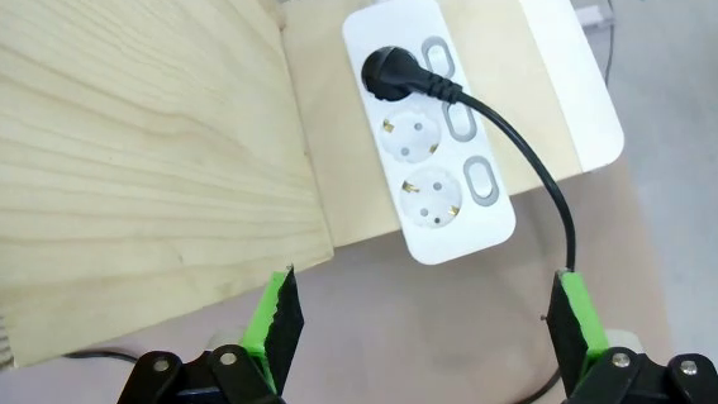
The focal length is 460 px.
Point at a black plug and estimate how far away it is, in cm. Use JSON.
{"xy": [393, 74], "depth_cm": 28.3}
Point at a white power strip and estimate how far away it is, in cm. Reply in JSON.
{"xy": [446, 185], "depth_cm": 29.4}
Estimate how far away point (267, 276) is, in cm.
18.5
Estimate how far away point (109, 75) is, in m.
0.11
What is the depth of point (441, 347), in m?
0.35
